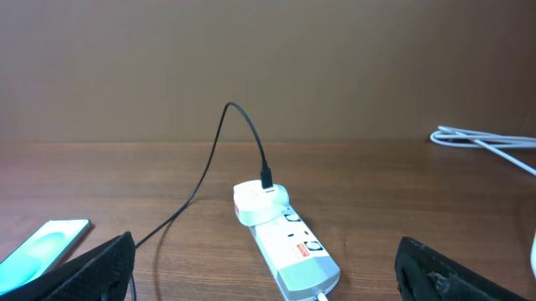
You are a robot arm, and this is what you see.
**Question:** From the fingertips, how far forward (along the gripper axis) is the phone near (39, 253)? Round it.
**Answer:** Approx. 18 cm.

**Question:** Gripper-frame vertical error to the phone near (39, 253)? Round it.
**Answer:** 19 cm down.

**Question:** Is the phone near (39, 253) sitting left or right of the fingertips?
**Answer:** Left.

